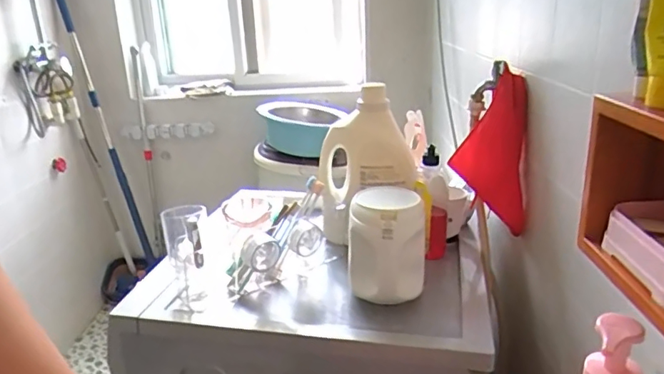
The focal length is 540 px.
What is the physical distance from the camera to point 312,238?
91.4 centimetres

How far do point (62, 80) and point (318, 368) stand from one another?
1678 millimetres

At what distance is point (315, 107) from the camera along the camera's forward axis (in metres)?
2.148

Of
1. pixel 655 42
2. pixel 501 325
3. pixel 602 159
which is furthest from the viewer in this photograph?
pixel 501 325

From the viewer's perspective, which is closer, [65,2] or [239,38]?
[65,2]

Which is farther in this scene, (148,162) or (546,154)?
(148,162)

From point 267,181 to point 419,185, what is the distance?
1.170 m

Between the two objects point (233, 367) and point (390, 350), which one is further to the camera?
point (233, 367)

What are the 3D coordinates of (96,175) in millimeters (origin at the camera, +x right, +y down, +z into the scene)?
(-958, -48, 2178)

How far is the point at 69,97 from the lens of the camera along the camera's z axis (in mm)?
2047

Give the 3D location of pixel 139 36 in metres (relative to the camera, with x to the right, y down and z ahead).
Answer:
(-0.803, -0.630, 2.233)

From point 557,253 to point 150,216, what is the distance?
1.837 meters

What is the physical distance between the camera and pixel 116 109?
2.167 metres

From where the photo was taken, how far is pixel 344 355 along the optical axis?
76.2cm

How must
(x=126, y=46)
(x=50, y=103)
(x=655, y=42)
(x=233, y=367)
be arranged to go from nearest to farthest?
(x=655, y=42)
(x=233, y=367)
(x=50, y=103)
(x=126, y=46)

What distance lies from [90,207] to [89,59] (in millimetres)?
595

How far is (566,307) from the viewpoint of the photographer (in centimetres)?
85.5

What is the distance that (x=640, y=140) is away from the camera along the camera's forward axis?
0.388 metres

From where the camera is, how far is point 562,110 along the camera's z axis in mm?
776

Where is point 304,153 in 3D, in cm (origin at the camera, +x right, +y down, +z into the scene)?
(-9.7, -12.0, 188.9)

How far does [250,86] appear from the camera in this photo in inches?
87.77

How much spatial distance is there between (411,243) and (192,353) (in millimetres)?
378

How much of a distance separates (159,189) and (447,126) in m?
1.304
